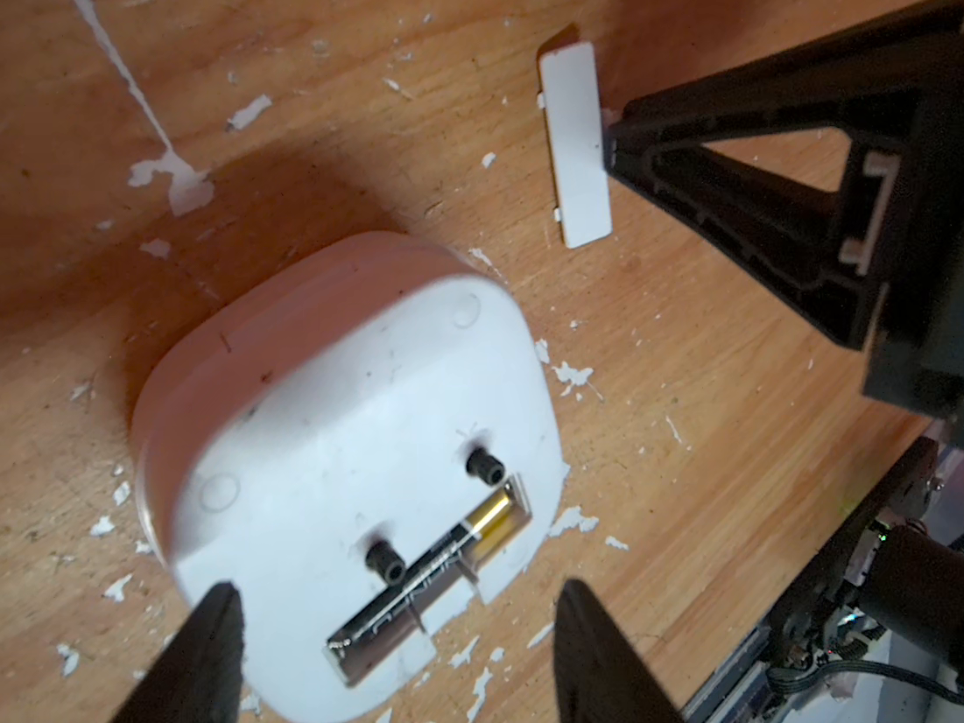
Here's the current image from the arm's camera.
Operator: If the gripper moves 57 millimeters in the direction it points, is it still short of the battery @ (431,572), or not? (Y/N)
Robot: N
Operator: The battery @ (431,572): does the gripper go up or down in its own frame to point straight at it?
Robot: down
